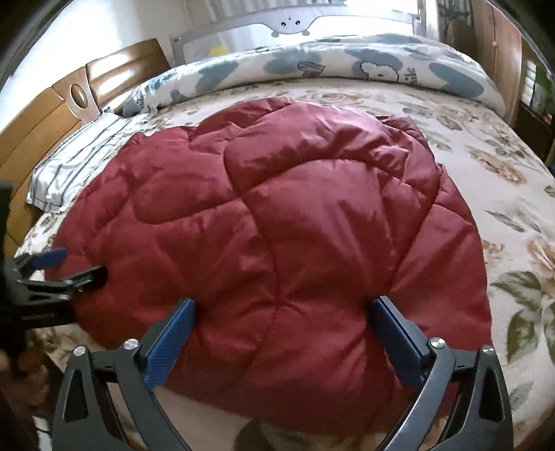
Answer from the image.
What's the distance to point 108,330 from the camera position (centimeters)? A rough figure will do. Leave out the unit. 10
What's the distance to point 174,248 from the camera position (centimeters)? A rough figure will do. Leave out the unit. 11
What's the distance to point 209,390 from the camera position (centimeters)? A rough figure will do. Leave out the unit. 9
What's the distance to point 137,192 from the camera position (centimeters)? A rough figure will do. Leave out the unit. 16
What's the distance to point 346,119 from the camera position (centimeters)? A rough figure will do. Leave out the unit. 17
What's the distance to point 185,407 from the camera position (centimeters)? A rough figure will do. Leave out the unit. 12
